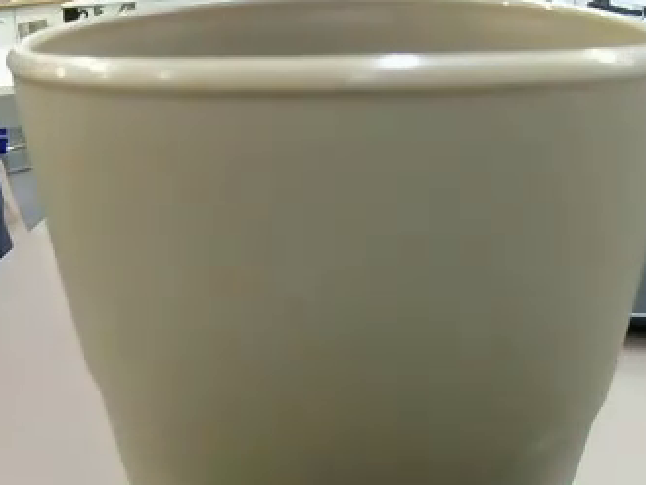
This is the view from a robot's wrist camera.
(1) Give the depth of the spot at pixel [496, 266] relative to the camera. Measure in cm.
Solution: around 6.2 centimeters
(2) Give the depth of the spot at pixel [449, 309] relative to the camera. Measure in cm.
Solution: around 6.3 centimeters
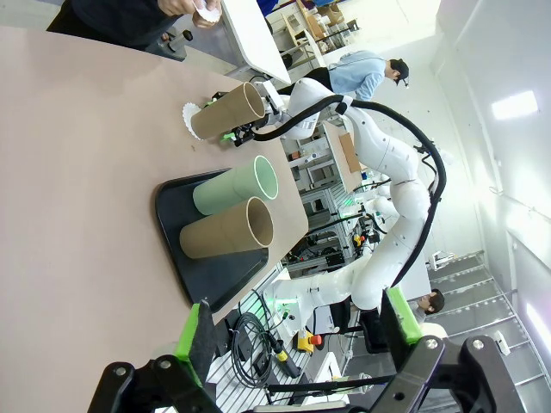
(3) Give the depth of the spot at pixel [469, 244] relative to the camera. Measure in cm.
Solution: around 525.7 centimeters
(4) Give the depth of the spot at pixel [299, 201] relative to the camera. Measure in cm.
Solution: around 117.9 centimeters
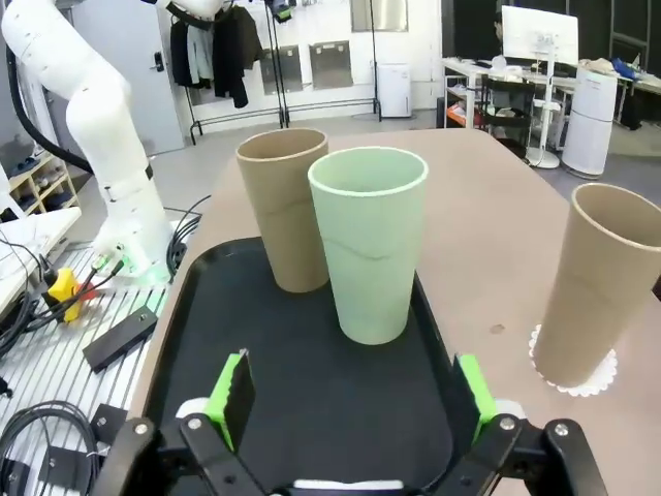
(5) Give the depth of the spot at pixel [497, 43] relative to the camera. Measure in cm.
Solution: around 361.0 centimeters
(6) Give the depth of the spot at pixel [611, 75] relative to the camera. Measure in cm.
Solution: around 203.5 centimeters
